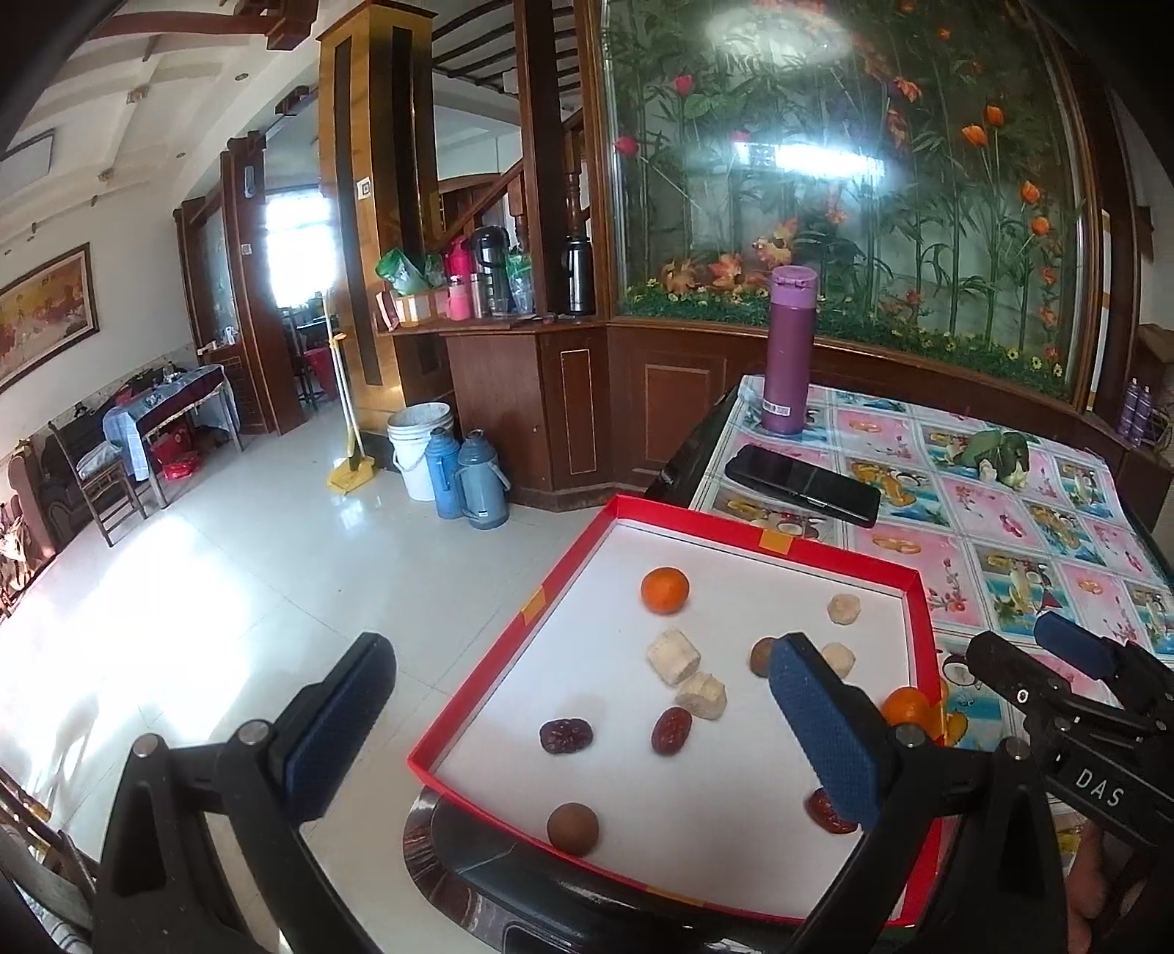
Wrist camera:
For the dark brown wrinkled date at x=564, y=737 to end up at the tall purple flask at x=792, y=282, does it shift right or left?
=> right
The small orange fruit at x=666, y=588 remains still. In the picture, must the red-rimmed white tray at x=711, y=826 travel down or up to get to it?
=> up
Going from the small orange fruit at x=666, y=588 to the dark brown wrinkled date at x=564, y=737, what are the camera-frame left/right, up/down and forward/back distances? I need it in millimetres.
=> left by 62 millimeters, down by 63 millimeters and back by 75 millimeters
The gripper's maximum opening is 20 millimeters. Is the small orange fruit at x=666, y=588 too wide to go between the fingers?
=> yes
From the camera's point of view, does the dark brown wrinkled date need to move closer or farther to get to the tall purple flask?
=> farther
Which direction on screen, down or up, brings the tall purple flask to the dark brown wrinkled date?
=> down
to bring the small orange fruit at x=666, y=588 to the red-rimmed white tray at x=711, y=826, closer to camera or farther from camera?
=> closer
